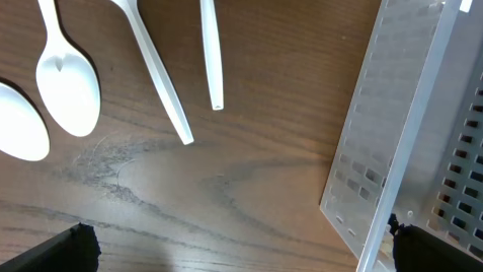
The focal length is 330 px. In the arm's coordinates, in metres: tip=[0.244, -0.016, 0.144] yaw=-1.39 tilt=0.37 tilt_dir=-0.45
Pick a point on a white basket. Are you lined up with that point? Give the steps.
White basket: at (450, 155)
Going straight down, the gripper lands at: (193, 137)
Gap right in the image ≈ 0.224 m
Gap up in the image ≈ -0.022 m
Image right, in the arm's axes = (cos(yaw), sin(yaw)) = (cos(-1.39), sin(-1.39)) = (0.180, -0.984)
Image up, in the arm's axes = (-sin(yaw), cos(yaw)) = (0.984, 0.180)
Move = gap right × image right + gap up × image up = 0.224 × (0.180, -0.984) + (-0.022) × (0.984, 0.180) = (0.019, -0.224) m
Target = tip + move = (0.244, -0.016) + (0.019, -0.224) = (0.263, -0.240) m
Distance to move = √(0.019² + (-0.224)²) = 0.225 m
Lined up (within 0.02 m)? 0.225 ≥ 0.02, so no
